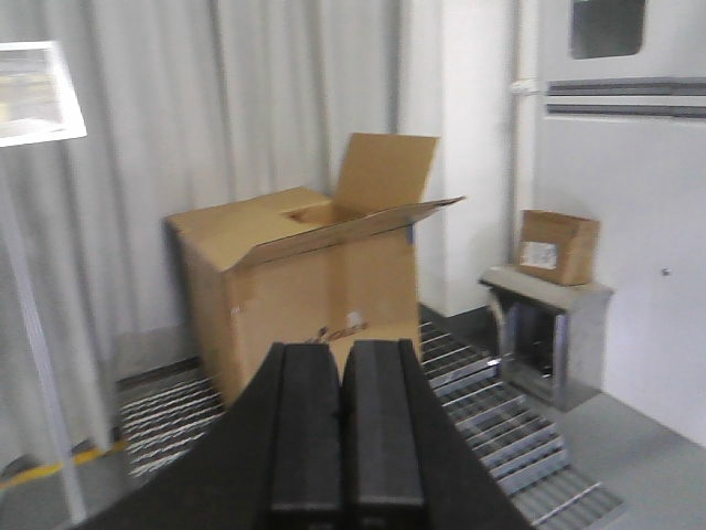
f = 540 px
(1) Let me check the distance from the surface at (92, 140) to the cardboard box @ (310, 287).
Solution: 0.8 meters
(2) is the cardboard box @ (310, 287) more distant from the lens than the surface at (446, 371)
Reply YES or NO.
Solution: NO
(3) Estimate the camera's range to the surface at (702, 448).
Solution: 1.4 meters
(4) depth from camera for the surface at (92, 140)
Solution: 1.5 meters
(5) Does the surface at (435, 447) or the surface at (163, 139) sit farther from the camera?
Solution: the surface at (163, 139)
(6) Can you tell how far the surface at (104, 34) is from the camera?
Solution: 1.5 meters
